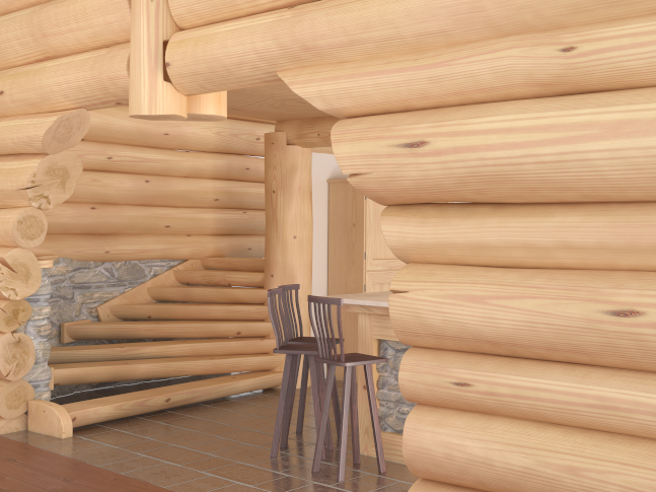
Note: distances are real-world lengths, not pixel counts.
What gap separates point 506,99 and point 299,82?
1389 millimetres

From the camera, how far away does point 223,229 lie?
1127 centimetres

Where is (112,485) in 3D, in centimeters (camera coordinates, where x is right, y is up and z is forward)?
(-151, -168, 636)

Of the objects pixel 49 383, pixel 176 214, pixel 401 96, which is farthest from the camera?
pixel 176 214

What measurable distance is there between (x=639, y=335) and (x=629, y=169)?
725mm

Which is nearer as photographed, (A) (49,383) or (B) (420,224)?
(B) (420,224)

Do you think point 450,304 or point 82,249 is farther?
point 82,249

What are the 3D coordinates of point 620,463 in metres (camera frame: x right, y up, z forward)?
(1.30, -0.97, 3.97)

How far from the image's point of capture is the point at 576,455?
411cm

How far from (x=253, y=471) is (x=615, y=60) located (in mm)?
4140

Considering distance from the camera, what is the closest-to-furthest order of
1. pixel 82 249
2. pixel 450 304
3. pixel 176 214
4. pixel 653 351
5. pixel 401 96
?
pixel 653 351
pixel 450 304
pixel 401 96
pixel 82 249
pixel 176 214

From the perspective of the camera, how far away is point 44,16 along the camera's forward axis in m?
7.27

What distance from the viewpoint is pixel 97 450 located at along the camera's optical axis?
7347mm

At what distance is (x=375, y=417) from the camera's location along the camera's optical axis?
668 cm

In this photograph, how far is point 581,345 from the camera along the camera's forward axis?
4.11 metres

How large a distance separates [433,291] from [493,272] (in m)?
0.34

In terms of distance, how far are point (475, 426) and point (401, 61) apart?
1.98 meters

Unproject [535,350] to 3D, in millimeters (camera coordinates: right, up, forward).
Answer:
(1005, -505, 4321)

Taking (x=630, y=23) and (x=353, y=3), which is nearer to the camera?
(x=630, y=23)

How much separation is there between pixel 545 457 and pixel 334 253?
6732 mm

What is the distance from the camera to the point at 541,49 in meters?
4.28

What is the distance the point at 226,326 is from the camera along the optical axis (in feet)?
33.0

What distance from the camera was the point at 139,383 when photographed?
10.5 metres
